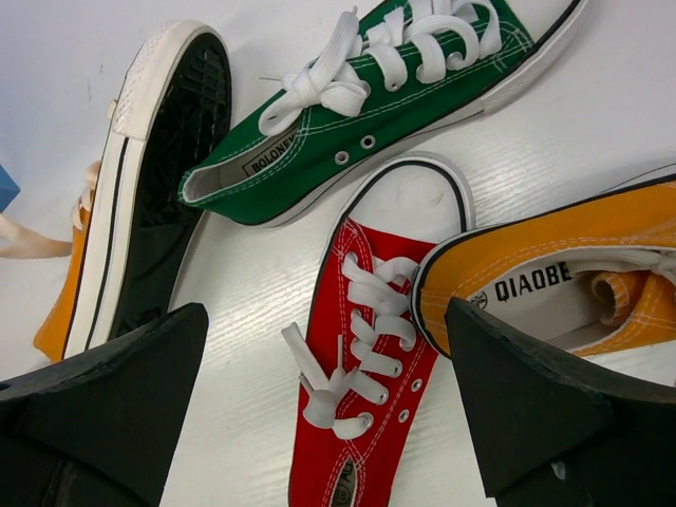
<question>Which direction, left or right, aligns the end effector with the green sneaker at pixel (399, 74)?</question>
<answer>right</answer>
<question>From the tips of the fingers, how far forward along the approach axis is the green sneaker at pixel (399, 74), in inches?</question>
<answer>4.6 inches</answer>
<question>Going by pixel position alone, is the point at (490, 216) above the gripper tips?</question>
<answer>yes</answer>
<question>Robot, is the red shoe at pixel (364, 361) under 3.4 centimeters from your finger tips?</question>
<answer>no</answer>
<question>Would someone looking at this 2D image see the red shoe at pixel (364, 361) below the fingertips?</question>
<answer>yes</answer>
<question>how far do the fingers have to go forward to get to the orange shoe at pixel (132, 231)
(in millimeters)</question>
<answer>78 millimeters</answer>
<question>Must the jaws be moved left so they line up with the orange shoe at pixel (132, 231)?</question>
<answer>yes</answer>
